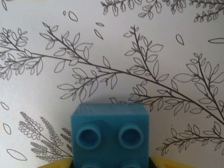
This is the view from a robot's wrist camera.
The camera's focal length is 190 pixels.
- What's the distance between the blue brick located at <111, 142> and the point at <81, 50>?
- 44 mm
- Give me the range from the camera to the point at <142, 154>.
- 79 mm
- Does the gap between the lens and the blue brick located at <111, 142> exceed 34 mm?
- yes
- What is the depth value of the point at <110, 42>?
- 91 mm
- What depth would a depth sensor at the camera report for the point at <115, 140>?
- 79 mm
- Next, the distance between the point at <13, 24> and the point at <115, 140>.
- 70 mm
